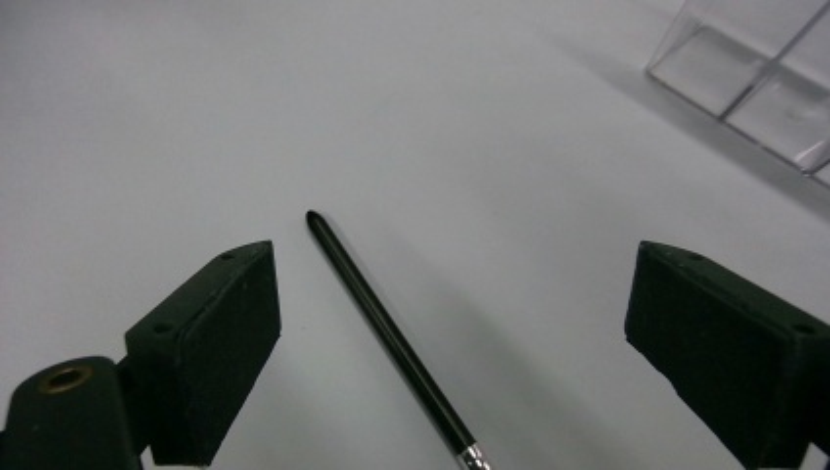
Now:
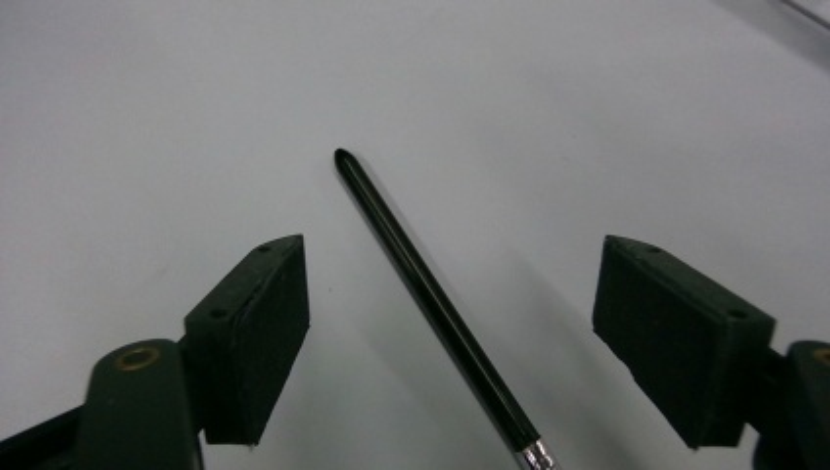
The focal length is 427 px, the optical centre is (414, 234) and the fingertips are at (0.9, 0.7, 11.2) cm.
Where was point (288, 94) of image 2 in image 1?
[267, 164]
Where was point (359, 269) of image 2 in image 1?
[329, 313]
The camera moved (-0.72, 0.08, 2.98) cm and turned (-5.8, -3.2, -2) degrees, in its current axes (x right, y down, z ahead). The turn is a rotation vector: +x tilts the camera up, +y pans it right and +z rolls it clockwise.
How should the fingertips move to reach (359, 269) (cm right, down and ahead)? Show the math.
In image 1: (329, 313)
Lens distortion: small
Corrected for the turn = (329, 313) rotated by (5.8, 3.2, 2) degrees = (353, 266)
Shift in x = 353 − 359 = -6 px, too small to triangulate
Depth ≈ 12.9 cm
Right of the camera = (x − centre x) × depth / focal length = (359 − 414) × 12.9 / 427 = -1.7 cm
Down from the camera = (y − centre y) × depth / focal length = (269 − 234) × 12.9 / 427 = 1.1 cm
Offset = (right, down, depth) − fingertips = (-1.7, 1.1, 12.9) − (0.9, 0.7, 11.2) = (-2.6, 0.4, 1.7) cm
Is that point where the fingertips would close? maybe
